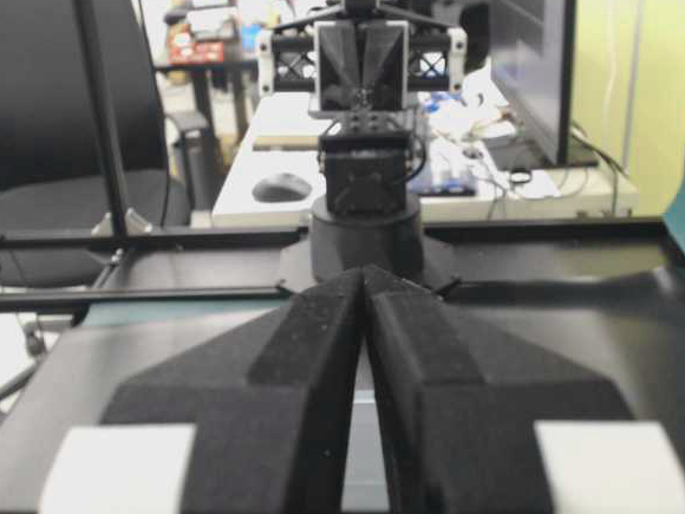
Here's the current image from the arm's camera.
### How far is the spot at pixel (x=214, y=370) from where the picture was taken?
9.4 cm.

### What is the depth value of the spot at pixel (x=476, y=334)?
10.9 cm.

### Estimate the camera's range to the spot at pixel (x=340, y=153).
69.7 cm.

